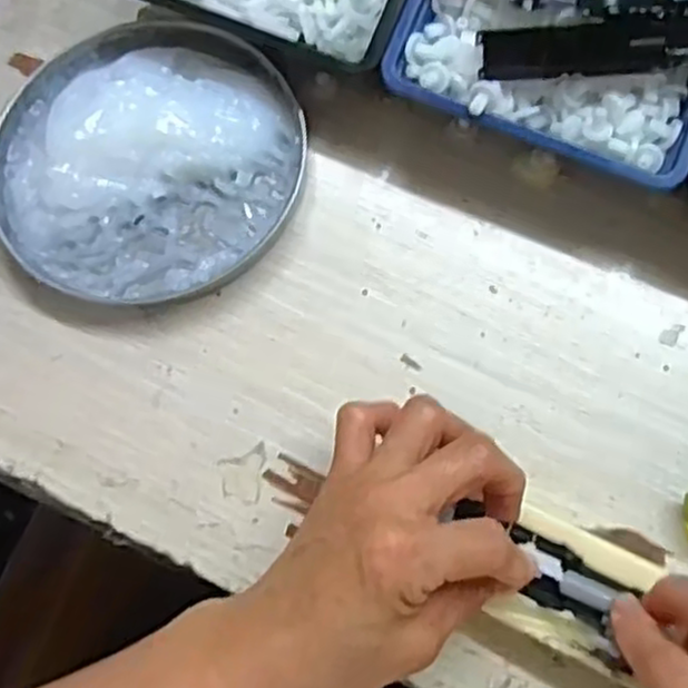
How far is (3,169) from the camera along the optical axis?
0.405m

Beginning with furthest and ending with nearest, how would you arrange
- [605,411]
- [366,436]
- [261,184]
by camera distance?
[261,184] → [605,411] → [366,436]

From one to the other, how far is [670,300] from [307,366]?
0.171 metres

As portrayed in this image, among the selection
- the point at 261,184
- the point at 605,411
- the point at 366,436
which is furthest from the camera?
the point at 261,184

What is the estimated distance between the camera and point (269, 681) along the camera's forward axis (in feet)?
0.950

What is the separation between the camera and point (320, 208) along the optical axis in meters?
0.397

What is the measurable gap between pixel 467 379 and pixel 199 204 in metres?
0.154

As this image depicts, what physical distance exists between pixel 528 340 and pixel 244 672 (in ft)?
0.586

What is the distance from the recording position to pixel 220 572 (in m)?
0.366

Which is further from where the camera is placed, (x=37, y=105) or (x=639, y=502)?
(x=37, y=105)

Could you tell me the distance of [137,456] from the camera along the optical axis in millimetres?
380

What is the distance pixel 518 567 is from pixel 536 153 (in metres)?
0.195

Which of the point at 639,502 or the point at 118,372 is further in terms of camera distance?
the point at 118,372

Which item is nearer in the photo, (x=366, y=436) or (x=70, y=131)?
(x=366, y=436)

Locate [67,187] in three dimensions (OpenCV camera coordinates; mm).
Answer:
(-126, -74, 392)

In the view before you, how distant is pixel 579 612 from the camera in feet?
1.073

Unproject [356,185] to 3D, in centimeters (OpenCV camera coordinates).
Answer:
(0.7, -7.9, 39.7)

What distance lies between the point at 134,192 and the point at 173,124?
0.037 m

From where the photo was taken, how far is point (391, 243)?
1.278ft

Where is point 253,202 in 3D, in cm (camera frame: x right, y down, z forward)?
(-4.3, -7.1, 40.3)

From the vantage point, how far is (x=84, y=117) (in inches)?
15.38

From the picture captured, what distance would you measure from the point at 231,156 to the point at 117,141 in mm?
51

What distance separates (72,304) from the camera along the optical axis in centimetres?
39.8
